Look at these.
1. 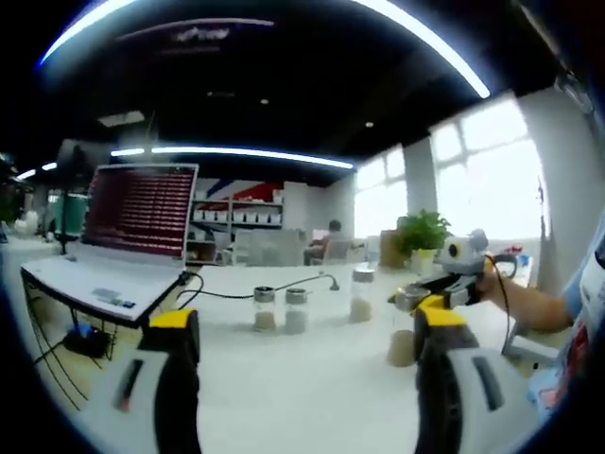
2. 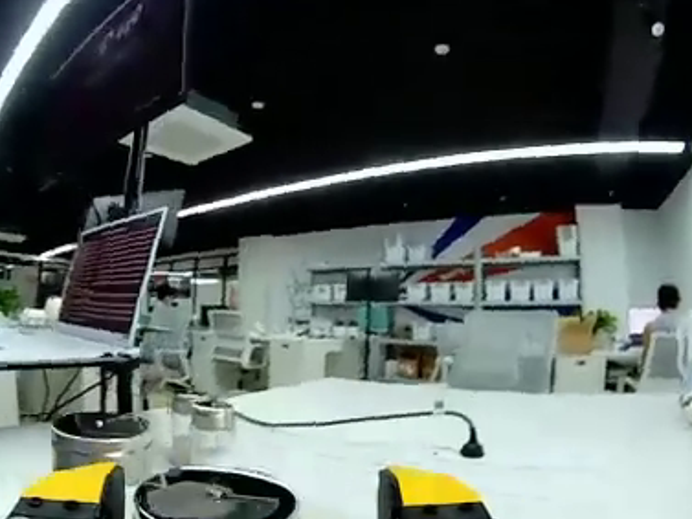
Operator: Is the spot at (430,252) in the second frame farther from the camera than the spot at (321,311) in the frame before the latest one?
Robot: yep
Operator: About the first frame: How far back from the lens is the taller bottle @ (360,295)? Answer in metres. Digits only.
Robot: 0.43
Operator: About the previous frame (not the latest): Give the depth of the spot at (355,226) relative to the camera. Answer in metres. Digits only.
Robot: 4.60
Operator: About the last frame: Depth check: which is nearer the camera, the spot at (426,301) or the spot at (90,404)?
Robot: spot at (90,404)
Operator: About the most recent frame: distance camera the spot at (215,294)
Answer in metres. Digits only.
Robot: 5.48
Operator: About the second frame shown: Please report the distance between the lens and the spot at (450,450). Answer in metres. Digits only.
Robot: 0.50
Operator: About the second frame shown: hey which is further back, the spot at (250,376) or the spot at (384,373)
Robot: spot at (384,373)
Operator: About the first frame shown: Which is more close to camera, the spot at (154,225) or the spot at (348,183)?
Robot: spot at (154,225)
